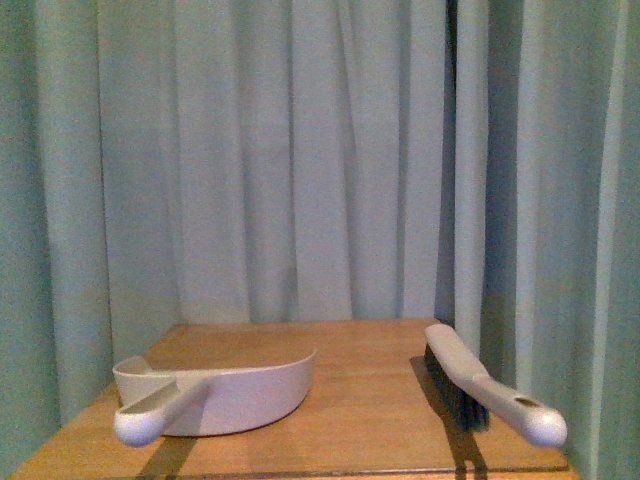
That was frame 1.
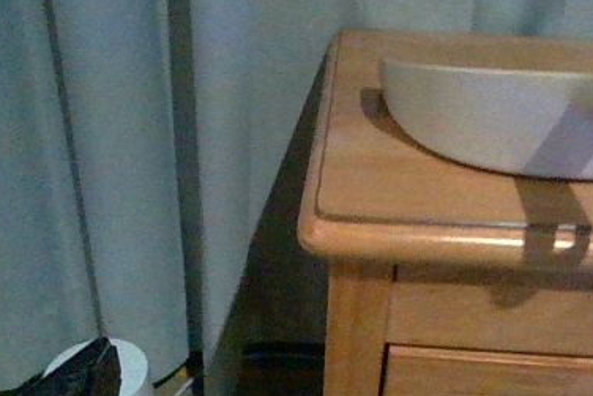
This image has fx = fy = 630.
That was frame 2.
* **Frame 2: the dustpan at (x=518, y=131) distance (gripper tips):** 26.9 cm.
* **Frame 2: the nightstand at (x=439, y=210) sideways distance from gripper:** Right by 5.8 cm.
